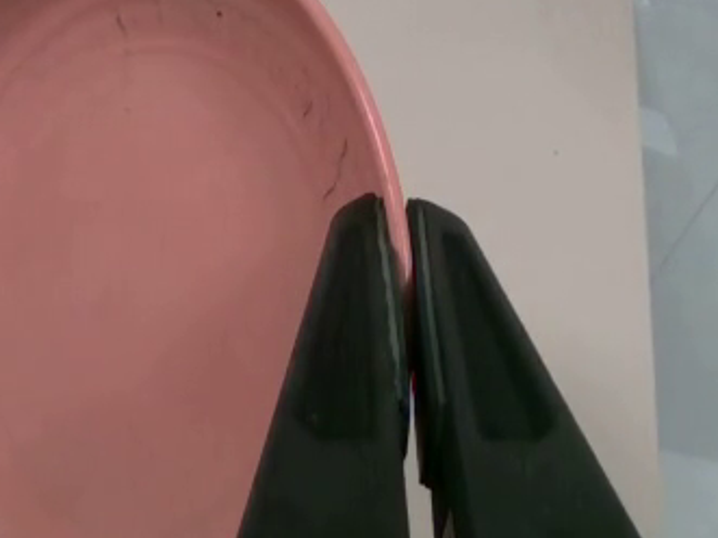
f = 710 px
Input: What distance is point [178, 460] from the camera at? Measure in millimetres. Number only.
Output: 172
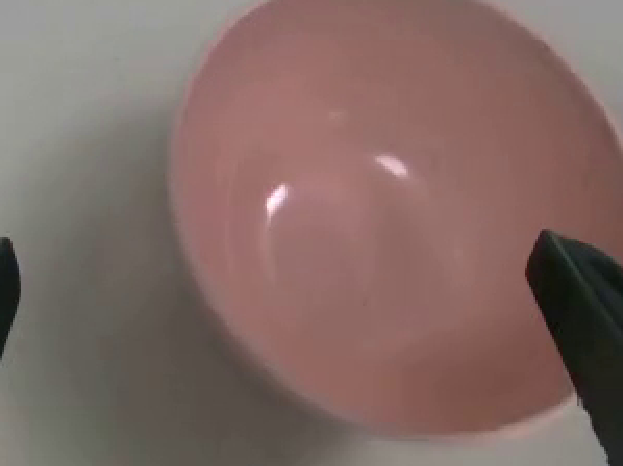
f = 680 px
Input: What distance is point [434, 204] from the camera at? Measure in millimetres. Number only.
Output: 260
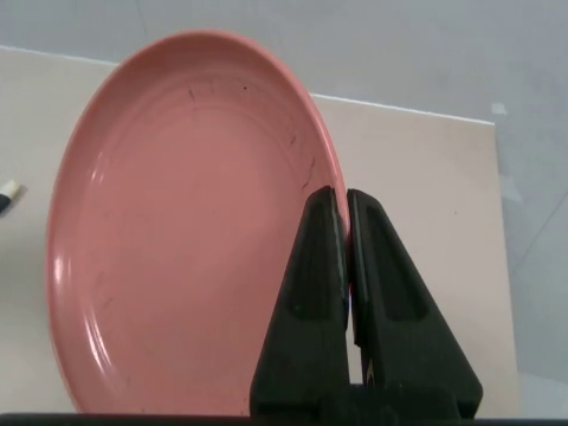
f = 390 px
Input: What distance is point [53, 304] from the camera at? Measure in millimetres. Number only.
Output: 214
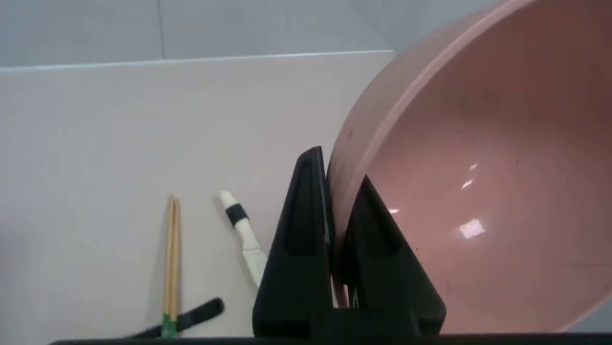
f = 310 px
Input: What distance is point [513, 79] from the camera at? Measure in millimetres. Number only.
Output: 125
